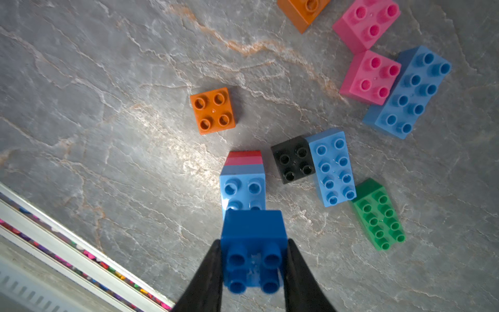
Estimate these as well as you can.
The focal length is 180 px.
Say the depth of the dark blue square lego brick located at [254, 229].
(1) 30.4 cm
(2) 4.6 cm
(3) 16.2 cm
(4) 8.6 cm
4
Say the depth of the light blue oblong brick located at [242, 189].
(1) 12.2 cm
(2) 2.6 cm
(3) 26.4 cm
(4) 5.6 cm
1
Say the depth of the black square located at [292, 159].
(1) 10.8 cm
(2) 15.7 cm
2
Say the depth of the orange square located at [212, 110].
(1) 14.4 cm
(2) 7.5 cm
1
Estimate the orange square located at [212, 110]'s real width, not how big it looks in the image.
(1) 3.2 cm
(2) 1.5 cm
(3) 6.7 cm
1
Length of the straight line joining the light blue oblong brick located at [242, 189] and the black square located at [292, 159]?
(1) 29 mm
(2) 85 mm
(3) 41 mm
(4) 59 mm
4
